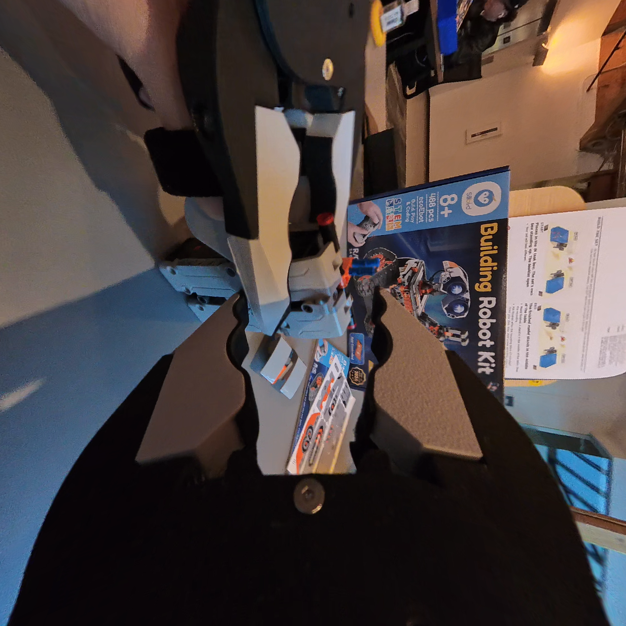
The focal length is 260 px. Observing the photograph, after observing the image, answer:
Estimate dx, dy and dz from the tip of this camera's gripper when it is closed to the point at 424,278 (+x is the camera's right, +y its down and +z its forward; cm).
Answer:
(16.5, -3.7, 23.3)

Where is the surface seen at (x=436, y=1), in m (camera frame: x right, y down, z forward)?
(0.714, -1.806, 1.524)

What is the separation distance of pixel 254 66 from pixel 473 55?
125.81 inches

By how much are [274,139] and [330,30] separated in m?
0.04

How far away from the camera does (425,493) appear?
5.0 cm

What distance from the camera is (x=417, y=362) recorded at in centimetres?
8.6

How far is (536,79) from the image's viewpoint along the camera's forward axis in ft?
15.99

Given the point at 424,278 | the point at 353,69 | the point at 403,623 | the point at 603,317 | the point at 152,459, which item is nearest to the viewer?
the point at 403,623

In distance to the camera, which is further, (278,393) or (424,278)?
(424,278)

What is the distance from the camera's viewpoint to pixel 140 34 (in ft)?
0.26

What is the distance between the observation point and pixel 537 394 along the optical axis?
3.75 m

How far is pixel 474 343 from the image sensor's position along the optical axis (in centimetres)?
35.6

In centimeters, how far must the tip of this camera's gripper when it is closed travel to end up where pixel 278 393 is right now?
17.2

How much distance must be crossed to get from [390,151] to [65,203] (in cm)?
53.0

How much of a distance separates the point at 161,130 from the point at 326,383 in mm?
345

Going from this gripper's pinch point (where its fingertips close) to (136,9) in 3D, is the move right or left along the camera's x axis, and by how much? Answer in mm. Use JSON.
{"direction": "left", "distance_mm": 49}

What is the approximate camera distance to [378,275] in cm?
42.2

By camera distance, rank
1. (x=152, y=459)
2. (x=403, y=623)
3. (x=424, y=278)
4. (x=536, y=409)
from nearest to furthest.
1. (x=403, y=623)
2. (x=152, y=459)
3. (x=424, y=278)
4. (x=536, y=409)

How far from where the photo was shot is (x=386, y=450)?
71 mm

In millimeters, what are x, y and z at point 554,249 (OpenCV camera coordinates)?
(393, -103, 427)

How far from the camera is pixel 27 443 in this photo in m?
0.12

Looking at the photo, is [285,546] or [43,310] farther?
[43,310]

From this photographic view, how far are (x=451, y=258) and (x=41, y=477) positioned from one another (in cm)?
43.2

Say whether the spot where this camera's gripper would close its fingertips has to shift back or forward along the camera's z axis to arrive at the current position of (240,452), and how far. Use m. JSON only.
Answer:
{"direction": "back", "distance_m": 0.092}

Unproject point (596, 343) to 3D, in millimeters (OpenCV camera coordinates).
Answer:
(482, 52, 446)

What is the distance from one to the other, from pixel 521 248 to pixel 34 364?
58.5 cm

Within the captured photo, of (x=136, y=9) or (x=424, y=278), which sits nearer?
(x=136, y=9)
